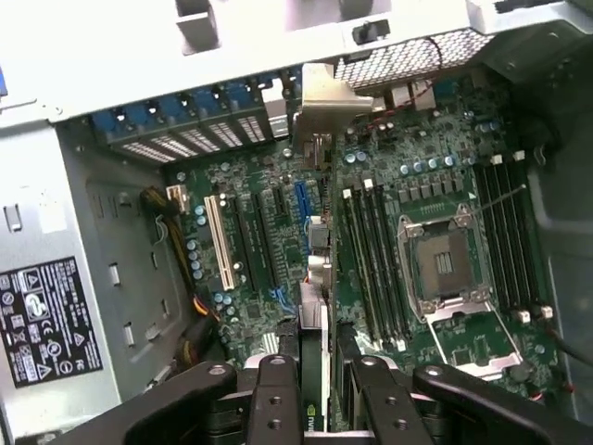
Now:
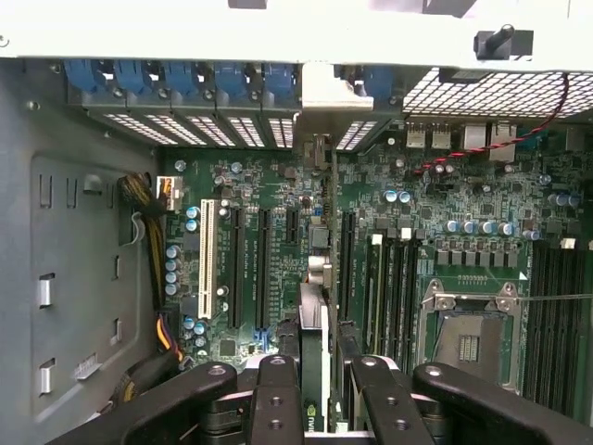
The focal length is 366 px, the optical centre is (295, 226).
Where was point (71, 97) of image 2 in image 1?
[99, 139]
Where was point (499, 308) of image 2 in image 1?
[459, 225]
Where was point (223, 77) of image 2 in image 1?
[199, 98]
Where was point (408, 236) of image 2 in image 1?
[370, 185]
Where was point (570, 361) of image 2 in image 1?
[526, 252]
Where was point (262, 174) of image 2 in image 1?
[246, 167]
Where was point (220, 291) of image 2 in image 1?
[236, 266]
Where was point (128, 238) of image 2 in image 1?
[156, 238]
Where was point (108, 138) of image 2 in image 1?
[126, 165]
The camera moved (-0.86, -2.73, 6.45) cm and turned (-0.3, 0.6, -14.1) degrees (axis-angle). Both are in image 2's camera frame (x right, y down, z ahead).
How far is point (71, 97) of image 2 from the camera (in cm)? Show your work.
In image 1: (99, 139)
Lens distortion: small
With the camera's turn undone = (99, 139) rotated by (0.3, -0.6, 14.1) degrees = (121, 91)
Parallax in x = 121 - 71 = 50 px
Pixels from centre = 121 - 295 = -174 px
Depth = (focal length * move right - pixels from centre * move ahead) / parallax = (366 * (-0.86) - (-174) * 6.45) / 50 = (-314.76 - (-1122.3)) / 50 = 807.54 / 50 = 16.2 cm
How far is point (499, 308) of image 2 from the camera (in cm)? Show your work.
In image 1: (459, 225)
Lens distortion: small
With the camera's turn undone = (459, 225) rotated by (0.3, -0.6, 14.1) degrees = (450, 262)
Parallax in x = 450 - 499 = -49 px
Pixels from centre = 450 - 295 = 155 px
Depth = (focal length * move right - pixels from centre * move ahead) / parallax = (366 * (-0.86) - 155 * 6.45) / (-49) = (-314.76 - 999.75) / (-49) = -1314.51 / (-49) = 26.8 cm
